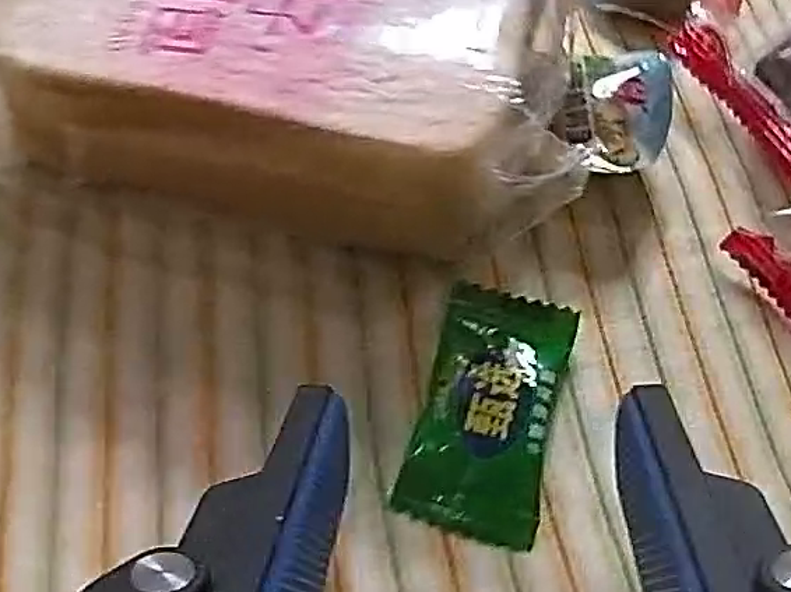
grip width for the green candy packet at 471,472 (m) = 0.022
